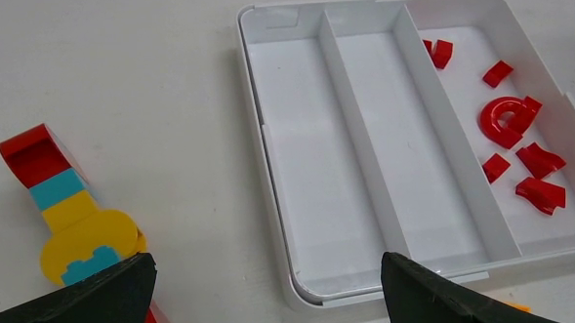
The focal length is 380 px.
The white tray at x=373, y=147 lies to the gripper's right.
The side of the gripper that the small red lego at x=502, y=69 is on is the right.
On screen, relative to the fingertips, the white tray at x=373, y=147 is higher.
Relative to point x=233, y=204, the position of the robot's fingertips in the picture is lower.
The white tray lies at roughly 0.297 meters from the camera.
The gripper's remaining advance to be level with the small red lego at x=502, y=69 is 0.259 meters.
